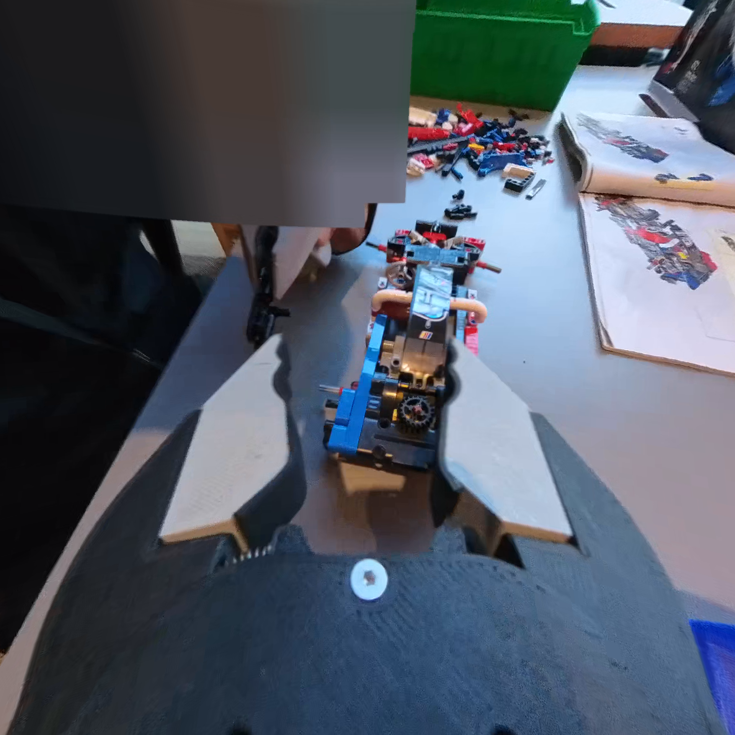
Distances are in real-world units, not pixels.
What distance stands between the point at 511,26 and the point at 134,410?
2.310ft

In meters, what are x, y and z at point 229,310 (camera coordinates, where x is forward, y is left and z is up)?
(0.285, 0.128, 0.053)

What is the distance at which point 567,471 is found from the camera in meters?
0.073

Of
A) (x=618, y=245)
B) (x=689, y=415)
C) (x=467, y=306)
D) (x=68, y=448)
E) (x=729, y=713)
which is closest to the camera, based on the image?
(x=729, y=713)

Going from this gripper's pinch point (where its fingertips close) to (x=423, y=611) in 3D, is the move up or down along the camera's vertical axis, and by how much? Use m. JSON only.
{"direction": "down", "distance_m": 0.051}

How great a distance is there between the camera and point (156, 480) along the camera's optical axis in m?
0.070

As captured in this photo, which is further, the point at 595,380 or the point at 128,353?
the point at 128,353

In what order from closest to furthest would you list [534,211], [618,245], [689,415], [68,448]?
1. [689,415]
2. [68,448]
3. [618,245]
4. [534,211]

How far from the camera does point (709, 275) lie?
30.3 cm

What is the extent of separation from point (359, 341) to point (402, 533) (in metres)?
0.148

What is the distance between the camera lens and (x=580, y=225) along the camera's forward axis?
353 millimetres

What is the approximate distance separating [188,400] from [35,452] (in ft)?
0.388

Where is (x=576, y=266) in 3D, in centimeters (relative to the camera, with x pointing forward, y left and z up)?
(31.5, -21.4, 10.3)

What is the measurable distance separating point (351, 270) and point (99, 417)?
10.14 inches

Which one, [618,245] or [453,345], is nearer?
[453,345]

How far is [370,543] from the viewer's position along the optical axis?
7.26 inches

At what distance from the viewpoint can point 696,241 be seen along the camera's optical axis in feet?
1.068

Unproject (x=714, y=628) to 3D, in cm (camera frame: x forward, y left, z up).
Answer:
(12.0, -13.5, -10.2)

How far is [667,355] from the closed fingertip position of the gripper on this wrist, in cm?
26.5

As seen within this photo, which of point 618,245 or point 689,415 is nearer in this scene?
point 689,415

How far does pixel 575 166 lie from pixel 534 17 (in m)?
0.391

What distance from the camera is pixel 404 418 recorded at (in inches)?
6.65

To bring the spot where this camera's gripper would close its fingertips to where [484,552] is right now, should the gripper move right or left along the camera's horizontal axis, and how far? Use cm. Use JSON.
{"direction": "right", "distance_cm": 2.6}

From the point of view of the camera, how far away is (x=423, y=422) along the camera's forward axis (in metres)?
0.167

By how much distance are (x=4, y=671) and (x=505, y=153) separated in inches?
24.51

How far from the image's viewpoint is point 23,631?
16.3 centimetres

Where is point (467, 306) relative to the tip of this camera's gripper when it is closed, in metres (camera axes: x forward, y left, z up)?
(0.050, -0.066, 0.026)
